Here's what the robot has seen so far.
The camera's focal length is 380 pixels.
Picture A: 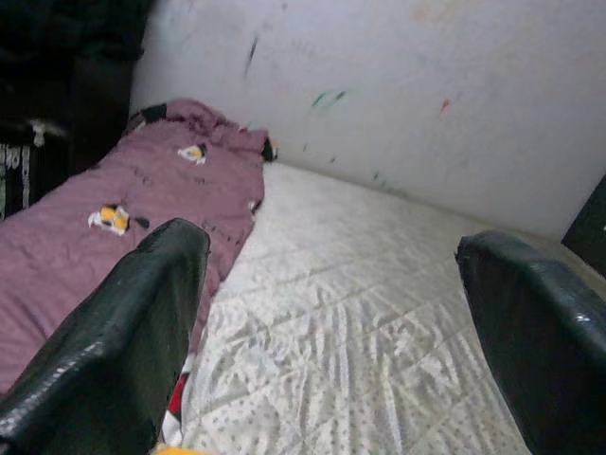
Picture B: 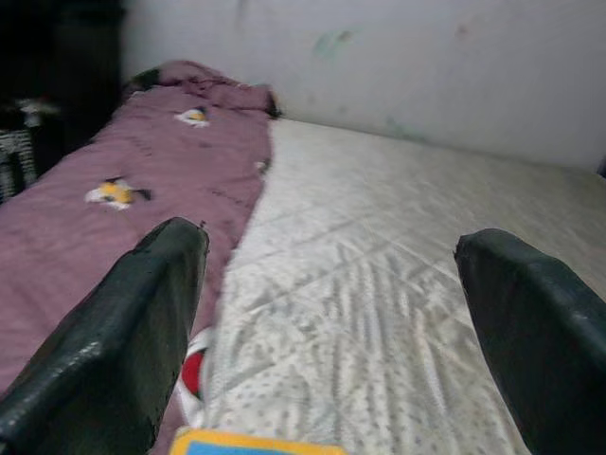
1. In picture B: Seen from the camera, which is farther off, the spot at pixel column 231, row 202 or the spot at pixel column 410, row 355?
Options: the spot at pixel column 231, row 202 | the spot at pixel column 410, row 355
the spot at pixel column 231, row 202
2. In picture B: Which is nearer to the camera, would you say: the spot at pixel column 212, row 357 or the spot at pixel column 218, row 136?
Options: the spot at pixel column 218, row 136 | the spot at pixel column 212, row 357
the spot at pixel column 212, row 357
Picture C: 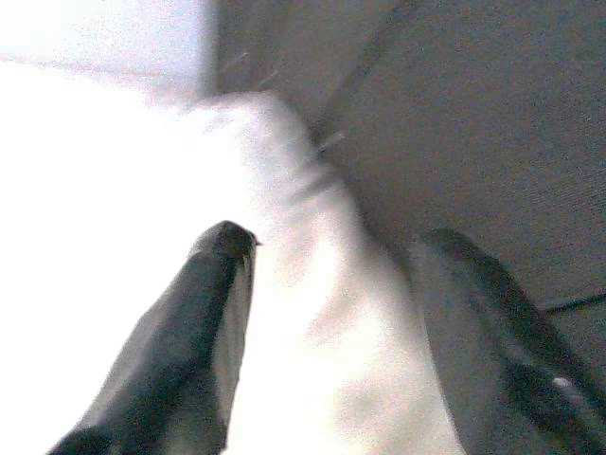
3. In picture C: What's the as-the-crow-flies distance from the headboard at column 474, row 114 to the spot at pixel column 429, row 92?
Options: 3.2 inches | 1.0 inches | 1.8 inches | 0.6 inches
1.8 inches
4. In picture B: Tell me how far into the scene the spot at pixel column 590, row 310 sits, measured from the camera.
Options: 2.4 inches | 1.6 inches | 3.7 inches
2.4 inches
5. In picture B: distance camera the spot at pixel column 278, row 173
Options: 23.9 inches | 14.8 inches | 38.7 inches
38.7 inches
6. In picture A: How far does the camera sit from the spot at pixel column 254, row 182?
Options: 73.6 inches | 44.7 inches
44.7 inches
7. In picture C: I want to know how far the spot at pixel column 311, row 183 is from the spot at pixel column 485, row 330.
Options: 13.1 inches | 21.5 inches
13.1 inches
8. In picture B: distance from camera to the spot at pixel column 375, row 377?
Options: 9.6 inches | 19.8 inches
19.8 inches
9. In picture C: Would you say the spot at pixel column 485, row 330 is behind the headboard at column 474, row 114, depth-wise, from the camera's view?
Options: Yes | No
No
